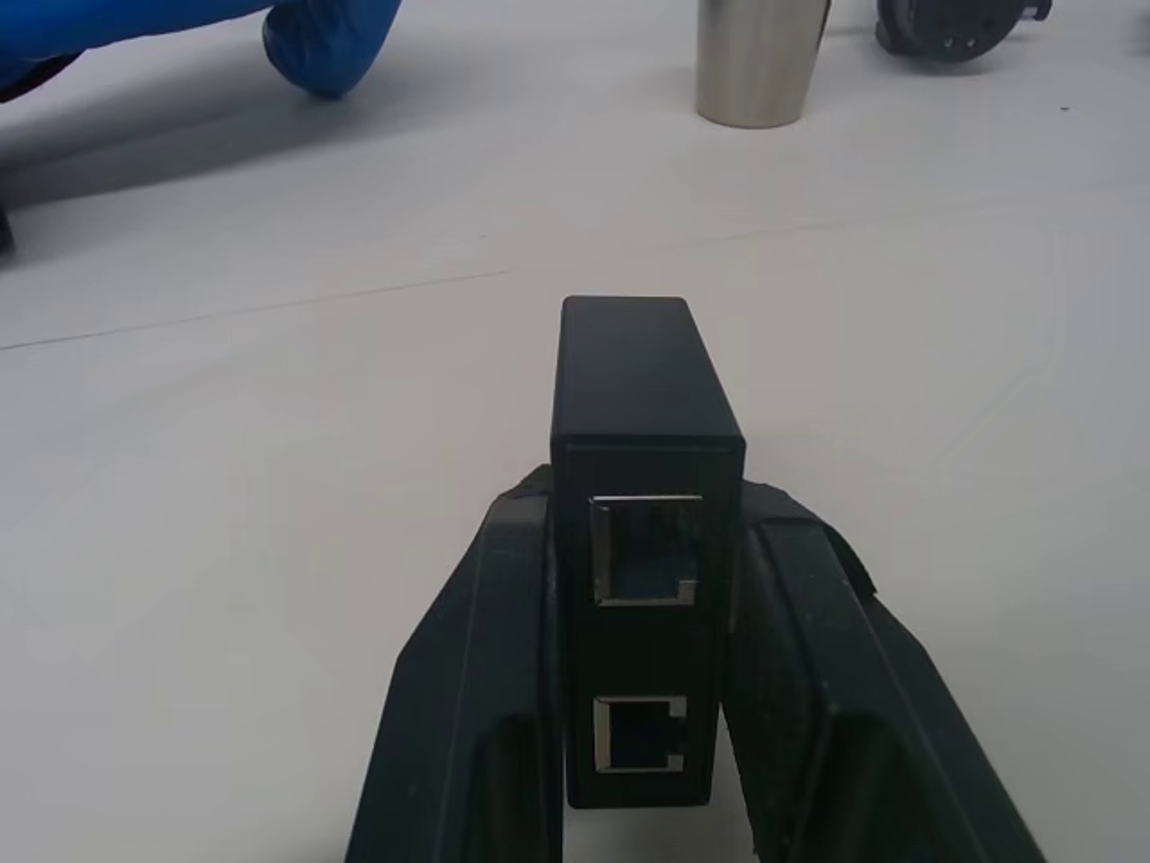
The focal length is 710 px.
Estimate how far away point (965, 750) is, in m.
0.06
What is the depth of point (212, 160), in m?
0.30
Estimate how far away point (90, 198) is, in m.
0.28
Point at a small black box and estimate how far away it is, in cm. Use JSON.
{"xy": [649, 448], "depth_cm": 7.2}
